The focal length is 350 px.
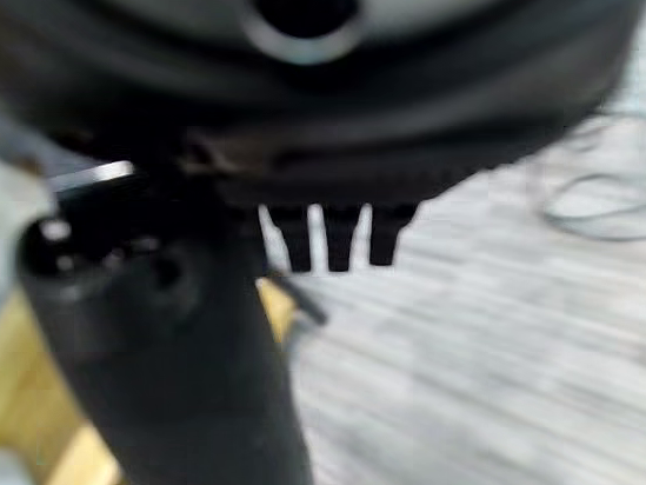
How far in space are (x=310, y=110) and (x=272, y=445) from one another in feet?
0.199

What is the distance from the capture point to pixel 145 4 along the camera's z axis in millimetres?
39

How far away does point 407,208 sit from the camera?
114 millimetres

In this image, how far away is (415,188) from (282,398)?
47mm

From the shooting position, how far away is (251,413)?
0.062 m

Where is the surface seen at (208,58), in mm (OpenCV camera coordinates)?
(-13, -21, 43)

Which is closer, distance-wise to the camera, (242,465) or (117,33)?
(117,33)

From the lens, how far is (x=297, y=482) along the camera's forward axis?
74mm

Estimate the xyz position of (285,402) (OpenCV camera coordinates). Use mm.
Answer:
(-8, 32, 69)

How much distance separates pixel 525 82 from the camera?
0.048 meters

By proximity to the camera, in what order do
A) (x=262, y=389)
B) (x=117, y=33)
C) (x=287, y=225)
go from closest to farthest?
1. (x=117, y=33)
2. (x=262, y=389)
3. (x=287, y=225)

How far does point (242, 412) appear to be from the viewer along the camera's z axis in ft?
0.201

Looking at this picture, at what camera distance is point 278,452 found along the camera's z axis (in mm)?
68

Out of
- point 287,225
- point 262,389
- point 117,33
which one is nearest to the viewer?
point 117,33

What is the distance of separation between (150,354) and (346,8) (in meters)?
0.051

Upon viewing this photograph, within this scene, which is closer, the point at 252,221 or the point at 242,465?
the point at 242,465

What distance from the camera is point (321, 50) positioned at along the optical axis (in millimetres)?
45

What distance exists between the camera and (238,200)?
6.3cm

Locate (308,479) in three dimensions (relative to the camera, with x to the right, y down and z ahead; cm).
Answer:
(-0.3, 5.5, 7.9)

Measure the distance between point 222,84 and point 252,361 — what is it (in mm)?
43

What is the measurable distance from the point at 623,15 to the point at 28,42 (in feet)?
0.229

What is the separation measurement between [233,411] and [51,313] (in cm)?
3.1
